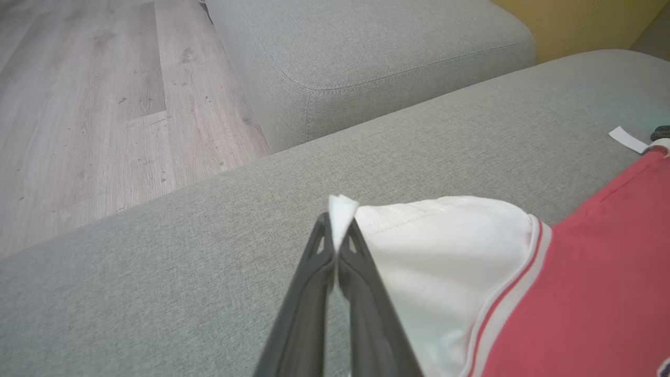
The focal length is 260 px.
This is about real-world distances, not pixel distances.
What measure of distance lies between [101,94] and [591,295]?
1.39 metres

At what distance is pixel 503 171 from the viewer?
0.722 feet

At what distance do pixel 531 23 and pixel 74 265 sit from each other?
84.9 cm

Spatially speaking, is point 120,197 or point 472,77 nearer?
point 472,77

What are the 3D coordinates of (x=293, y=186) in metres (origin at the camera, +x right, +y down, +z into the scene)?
(-0.036, -0.011, 0.226)

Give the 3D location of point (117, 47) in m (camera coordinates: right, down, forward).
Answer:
(-1.014, -0.708, 1.145)

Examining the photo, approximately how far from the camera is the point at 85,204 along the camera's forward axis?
65.6cm

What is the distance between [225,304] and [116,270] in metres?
0.10

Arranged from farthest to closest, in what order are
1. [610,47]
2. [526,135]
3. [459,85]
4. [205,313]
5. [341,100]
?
[610,47], [459,85], [341,100], [526,135], [205,313]

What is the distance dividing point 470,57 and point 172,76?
3.505 feet

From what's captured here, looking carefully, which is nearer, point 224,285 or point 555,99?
point 224,285

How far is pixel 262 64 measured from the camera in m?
0.45

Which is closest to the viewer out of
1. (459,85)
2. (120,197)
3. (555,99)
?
(555,99)

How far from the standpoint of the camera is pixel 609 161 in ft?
0.73

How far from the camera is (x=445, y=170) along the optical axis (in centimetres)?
22.4

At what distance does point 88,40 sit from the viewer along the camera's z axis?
1.21 metres

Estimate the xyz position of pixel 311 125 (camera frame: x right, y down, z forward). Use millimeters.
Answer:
(-35, -115, 402)

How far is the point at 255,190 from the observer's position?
0.23 m

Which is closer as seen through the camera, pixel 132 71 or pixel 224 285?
pixel 224 285

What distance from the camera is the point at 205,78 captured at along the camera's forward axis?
0.98m

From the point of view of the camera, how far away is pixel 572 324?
13.9 cm

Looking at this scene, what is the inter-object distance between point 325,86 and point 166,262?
31.2 centimetres

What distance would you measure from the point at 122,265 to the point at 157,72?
3.759 feet
